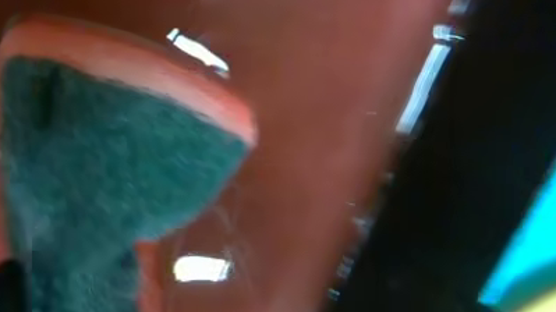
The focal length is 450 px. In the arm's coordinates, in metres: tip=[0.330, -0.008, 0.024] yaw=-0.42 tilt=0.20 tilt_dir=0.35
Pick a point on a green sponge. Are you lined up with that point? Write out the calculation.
Green sponge: pixel (119, 162)
Going straight down, the gripper lands at: (192, 213)
Offset right in the image ≈ -0.017 m
Offset up in the image ≈ 0.029 m
Image right, in the arm's axes = (cos(yaw), sin(yaw)) = (cos(-0.42), sin(-0.42)) = (0.913, -0.408)
Image up, in the arm's axes = (-sin(yaw), cos(yaw)) = (0.408, 0.913)
Move = offset right × image right + offset up × image up = -0.017 × (0.913, -0.408) + 0.029 × (0.408, 0.913) = (-0.004, 0.033) m
Target = tip + move = (0.330, -0.008) + (-0.004, 0.033) = (0.326, 0.025) m
Distance to move = √((-0.004)² + 0.033²) = 0.033 m
Lined up (within 0.02 m)? 0.033 ≥ 0.02, so no
